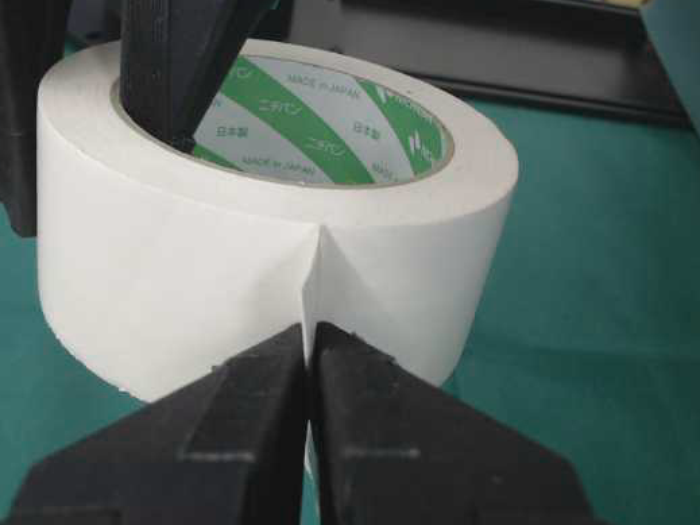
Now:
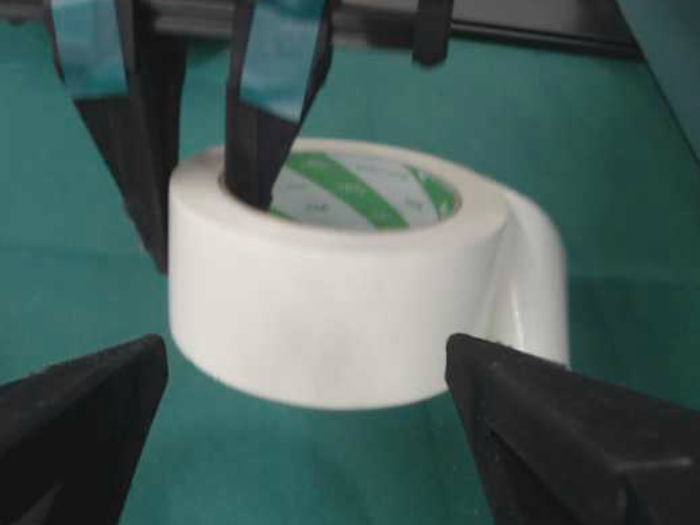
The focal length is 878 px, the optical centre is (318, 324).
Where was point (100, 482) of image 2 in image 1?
on the gripper
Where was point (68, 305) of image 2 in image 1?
hidden
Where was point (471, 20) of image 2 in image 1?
[515, 86]
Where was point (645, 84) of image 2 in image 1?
[689, 151]
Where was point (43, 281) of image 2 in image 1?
hidden
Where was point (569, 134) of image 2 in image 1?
[615, 203]
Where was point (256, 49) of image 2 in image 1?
moved
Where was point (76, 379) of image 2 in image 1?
on the gripper
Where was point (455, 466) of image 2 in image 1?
out of view
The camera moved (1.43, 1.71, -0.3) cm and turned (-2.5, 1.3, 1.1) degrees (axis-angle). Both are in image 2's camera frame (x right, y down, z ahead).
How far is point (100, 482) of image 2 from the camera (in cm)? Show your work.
Match in image 1: it moves with the camera, so can't triangulate
Estimated depth ≈ 12.9 cm
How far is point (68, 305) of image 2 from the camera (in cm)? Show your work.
Match in image 1: hidden, so can't triangulate
Estimated depth ≈ 39.2 cm
